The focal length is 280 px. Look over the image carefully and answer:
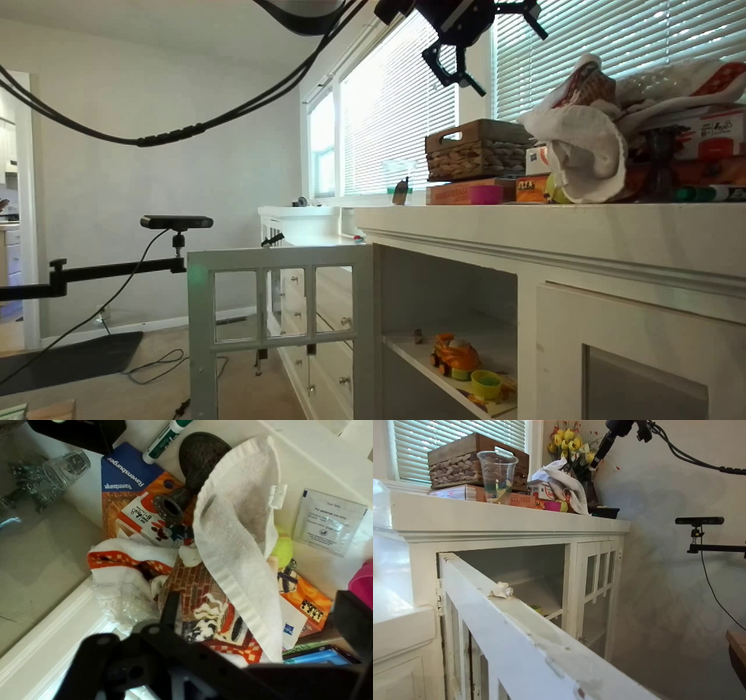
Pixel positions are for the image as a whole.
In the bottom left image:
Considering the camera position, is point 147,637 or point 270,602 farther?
point 270,602

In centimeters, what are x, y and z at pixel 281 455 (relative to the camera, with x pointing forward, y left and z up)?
(28.7, -9.8, 10.7)

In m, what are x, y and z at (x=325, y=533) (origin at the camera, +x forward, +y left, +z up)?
(0.315, -0.158, 0.030)

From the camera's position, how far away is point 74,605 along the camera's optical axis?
0.569 meters

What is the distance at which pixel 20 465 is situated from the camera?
566mm

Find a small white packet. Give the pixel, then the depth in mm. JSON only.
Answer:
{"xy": [328, 522], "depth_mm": 303}

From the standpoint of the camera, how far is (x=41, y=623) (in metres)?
0.548

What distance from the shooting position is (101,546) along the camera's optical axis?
1.157 feet

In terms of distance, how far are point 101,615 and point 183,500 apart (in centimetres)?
35.7

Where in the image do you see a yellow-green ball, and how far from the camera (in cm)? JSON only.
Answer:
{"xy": [283, 548], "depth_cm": 31.9}

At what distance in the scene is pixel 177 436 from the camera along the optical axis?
0.352m

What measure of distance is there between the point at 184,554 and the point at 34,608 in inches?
16.74

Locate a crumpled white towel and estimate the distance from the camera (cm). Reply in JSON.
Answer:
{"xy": [232, 517], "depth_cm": 28.1}

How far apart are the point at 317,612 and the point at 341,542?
0.350ft

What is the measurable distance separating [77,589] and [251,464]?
42.8 cm

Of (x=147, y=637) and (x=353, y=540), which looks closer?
(x=147, y=637)

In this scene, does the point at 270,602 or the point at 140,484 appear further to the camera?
the point at 140,484

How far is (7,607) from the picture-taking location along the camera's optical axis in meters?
0.565

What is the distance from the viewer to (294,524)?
1.115ft

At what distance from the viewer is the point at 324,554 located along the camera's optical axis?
340 mm
